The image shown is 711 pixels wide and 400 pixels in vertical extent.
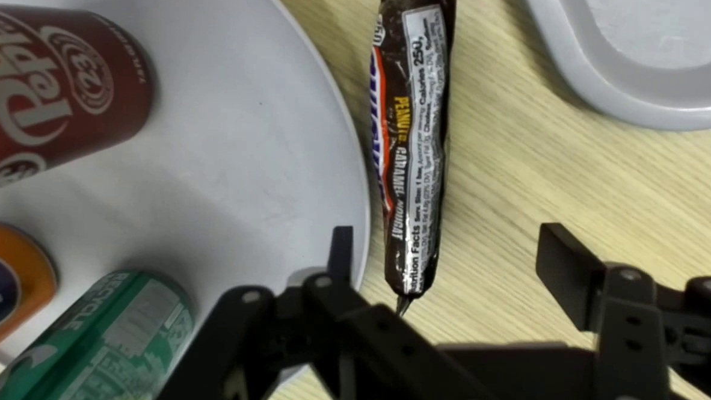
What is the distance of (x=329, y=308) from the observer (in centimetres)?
10.4

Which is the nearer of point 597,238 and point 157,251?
point 597,238

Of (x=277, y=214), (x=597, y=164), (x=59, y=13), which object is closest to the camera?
(x=59, y=13)

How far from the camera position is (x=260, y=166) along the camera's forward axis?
204mm

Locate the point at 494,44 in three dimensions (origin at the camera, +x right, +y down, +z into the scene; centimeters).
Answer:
(5.6, -6.2, 17.4)

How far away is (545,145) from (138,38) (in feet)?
0.587

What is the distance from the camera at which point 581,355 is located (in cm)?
8.8

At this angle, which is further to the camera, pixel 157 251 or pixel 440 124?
pixel 157 251

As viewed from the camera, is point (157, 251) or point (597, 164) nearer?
point (597, 164)

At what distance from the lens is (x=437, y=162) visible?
0.169 meters

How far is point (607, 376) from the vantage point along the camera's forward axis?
74 mm

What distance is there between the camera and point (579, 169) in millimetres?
189

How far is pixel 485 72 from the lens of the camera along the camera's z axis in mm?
178

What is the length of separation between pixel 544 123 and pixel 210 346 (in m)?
0.156

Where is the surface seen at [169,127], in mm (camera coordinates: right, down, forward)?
(-84, -33, 202)

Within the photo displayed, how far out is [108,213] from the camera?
0.225 m

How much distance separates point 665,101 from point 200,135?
19.0 cm

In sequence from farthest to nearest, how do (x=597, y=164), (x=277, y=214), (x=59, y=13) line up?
(x=277, y=214) > (x=597, y=164) > (x=59, y=13)

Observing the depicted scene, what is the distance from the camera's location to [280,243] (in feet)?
0.719

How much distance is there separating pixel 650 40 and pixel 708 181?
0.225 feet

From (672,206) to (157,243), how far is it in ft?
0.805

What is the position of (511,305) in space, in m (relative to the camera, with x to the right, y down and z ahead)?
(0.079, 0.054, 0.221)

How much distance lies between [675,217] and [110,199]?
26.6 centimetres
